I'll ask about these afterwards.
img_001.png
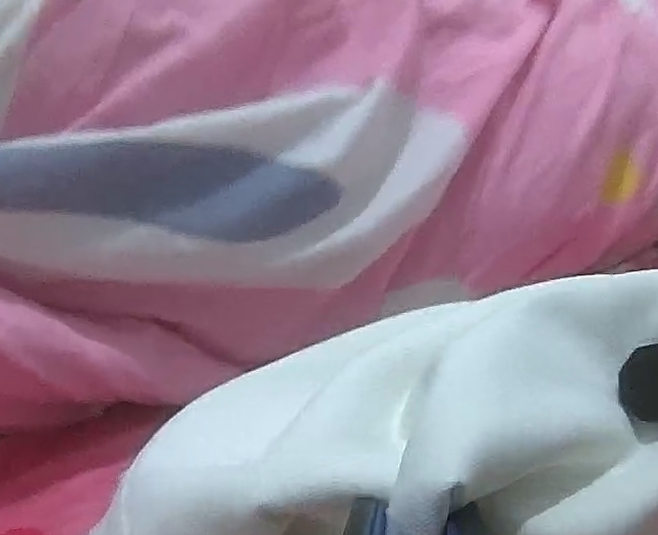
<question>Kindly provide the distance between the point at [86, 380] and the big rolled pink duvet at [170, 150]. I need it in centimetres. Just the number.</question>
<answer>13.8</answer>
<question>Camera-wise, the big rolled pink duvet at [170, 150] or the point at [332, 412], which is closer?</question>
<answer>point at [332, 412]</answer>
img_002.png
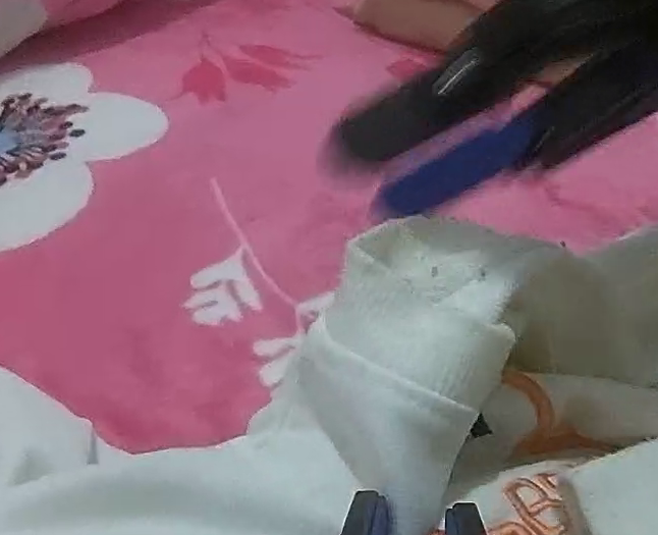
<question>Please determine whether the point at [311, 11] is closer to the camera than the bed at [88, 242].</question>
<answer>nope</answer>
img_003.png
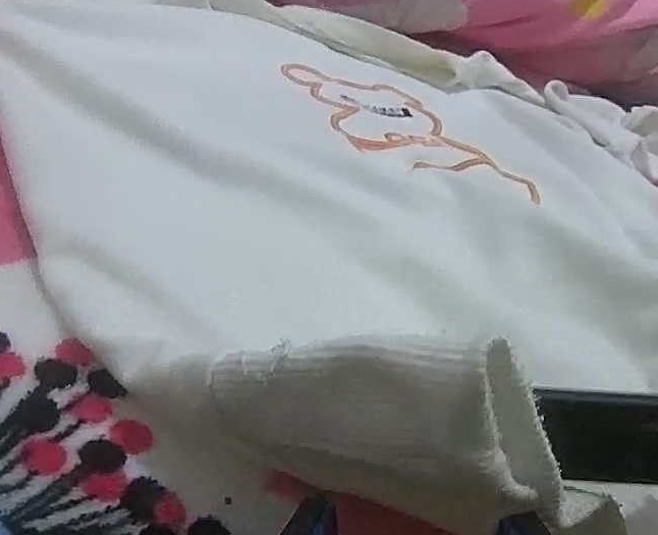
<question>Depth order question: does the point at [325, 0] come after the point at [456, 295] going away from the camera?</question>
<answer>yep</answer>
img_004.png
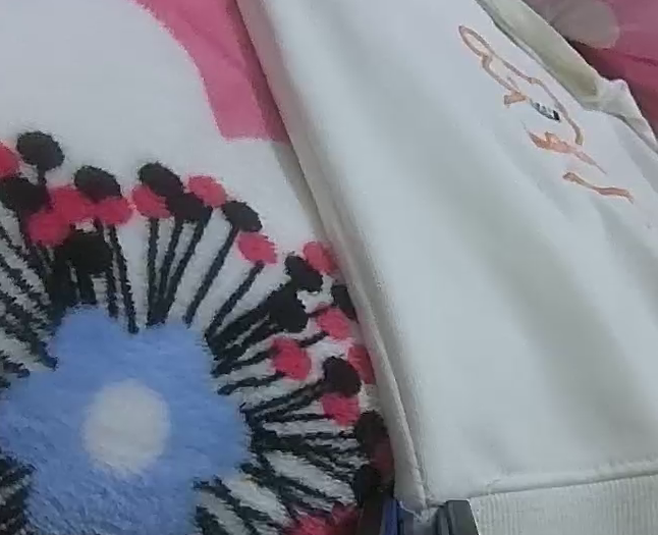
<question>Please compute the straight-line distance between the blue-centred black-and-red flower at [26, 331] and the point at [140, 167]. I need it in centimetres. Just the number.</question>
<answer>5.3</answer>
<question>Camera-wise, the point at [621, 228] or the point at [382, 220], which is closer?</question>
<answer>point at [382, 220]</answer>
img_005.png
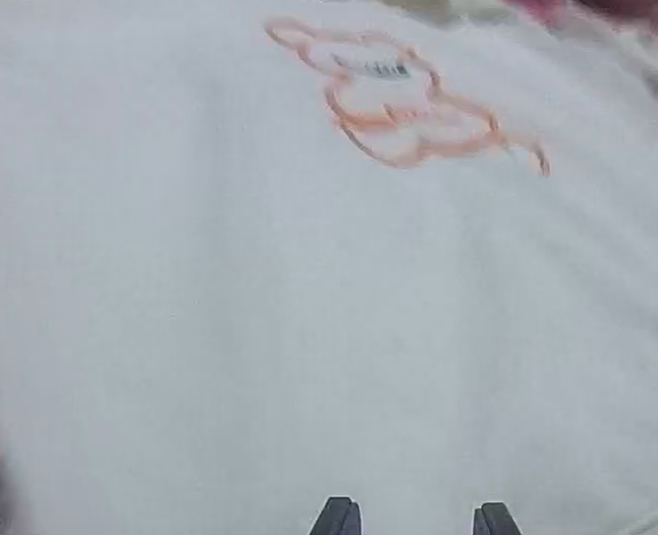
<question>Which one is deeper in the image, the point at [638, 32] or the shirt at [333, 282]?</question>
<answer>point at [638, 32]</answer>
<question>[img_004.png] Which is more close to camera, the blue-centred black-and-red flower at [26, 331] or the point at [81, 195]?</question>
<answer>blue-centred black-and-red flower at [26, 331]</answer>
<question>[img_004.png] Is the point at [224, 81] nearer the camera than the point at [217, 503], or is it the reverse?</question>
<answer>point at [217, 503]</answer>
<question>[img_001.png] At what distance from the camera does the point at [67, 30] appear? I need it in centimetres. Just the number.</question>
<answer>41.7</answer>
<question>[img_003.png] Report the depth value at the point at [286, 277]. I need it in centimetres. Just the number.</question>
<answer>24.7</answer>
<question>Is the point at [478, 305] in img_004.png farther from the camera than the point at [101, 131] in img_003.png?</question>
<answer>nope</answer>
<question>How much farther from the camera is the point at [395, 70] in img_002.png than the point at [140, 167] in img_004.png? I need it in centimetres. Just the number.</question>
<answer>43.5</answer>
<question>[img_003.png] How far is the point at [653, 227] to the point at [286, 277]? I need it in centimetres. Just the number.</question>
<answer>29.7</answer>
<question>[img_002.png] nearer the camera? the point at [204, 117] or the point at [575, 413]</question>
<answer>point at [575, 413]</answer>
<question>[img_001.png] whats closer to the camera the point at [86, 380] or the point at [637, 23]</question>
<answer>point at [86, 380]</answer>
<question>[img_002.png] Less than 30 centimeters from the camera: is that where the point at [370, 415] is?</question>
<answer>yep</answer>
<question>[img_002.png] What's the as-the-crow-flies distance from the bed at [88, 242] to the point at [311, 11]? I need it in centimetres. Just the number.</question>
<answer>47.4</answer>
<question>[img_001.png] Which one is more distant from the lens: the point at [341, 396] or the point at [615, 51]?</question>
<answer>point at [615, 51]</answer>
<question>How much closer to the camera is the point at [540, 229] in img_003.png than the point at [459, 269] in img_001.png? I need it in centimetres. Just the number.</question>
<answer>19.9</answer>
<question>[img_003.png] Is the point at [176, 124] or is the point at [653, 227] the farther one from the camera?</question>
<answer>point at [653, 227]</answer>
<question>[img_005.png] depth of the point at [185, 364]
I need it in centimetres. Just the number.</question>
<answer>21.1</answer>
